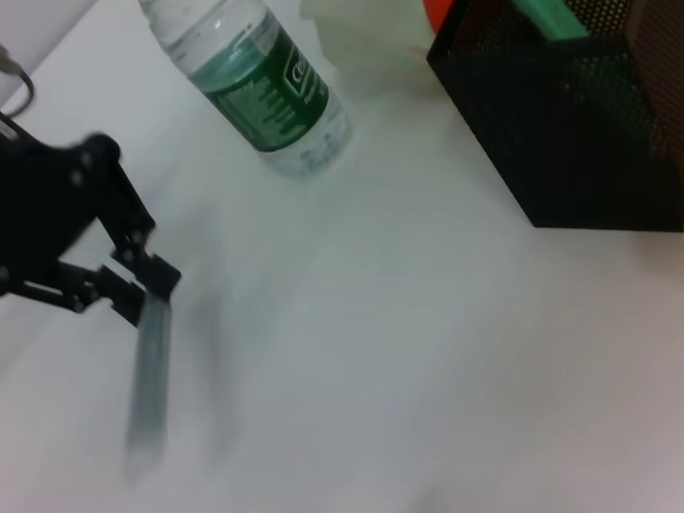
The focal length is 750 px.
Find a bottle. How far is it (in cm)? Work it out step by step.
Location: (263, 66)
Endpoints: (180, 70), (264, 2)
Apparent size = √((264 − 180)² + (70 − 2)²) = 108 px
True size ≈ 5.8 cm
Depth = focal length × true size ÷ apparent size = 750 × 5.8 ÷ 108 = 40.3 cm
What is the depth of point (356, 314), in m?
0.371
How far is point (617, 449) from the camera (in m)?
0.267
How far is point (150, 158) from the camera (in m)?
0.584
